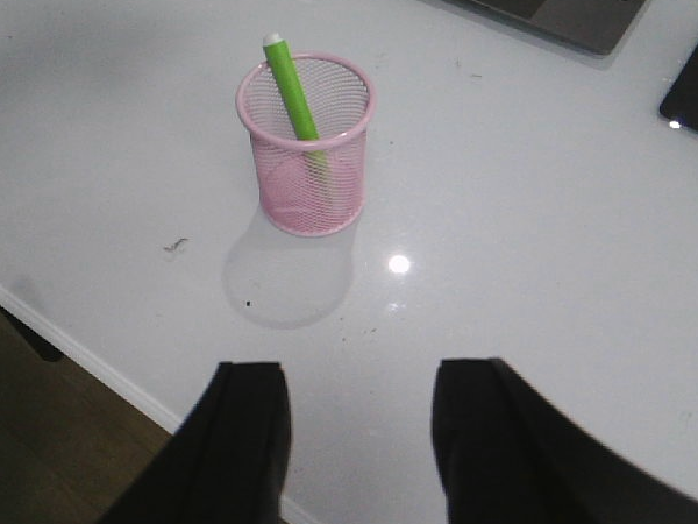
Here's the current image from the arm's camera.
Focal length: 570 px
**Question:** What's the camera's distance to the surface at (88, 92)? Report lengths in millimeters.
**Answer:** 507 millimeters

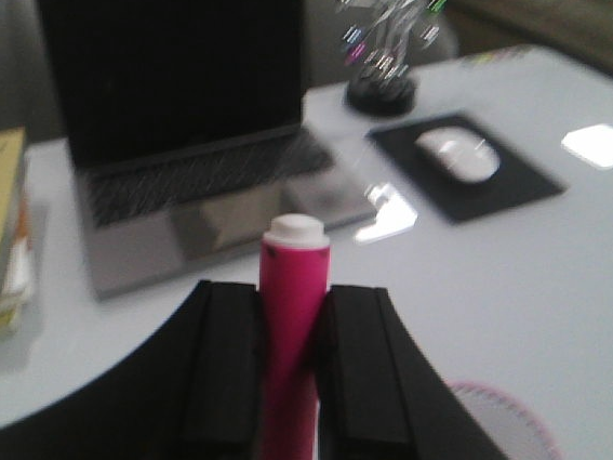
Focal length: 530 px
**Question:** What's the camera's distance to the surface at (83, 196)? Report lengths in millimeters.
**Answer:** 583 millimeters

